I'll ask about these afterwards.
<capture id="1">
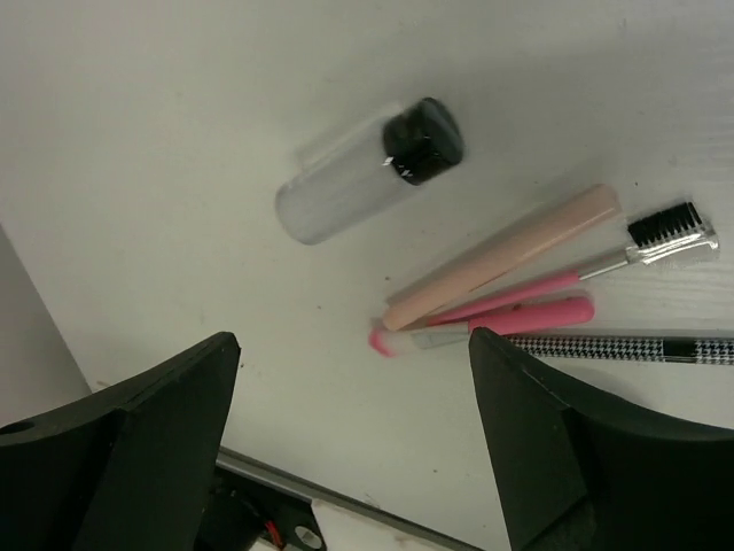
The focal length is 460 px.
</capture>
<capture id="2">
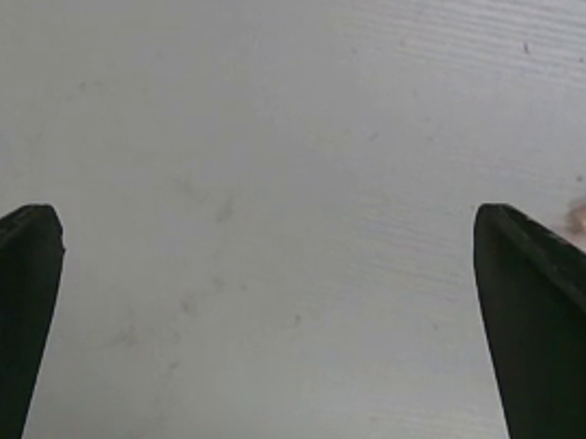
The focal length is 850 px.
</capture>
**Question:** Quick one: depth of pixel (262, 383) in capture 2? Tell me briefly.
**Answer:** Close to 17.3 in.

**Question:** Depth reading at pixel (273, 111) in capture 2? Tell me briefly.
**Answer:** Close to 16.8 in.

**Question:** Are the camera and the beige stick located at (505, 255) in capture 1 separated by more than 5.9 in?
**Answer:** yes

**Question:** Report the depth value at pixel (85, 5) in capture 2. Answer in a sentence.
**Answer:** I'd estimate 16.4 in.

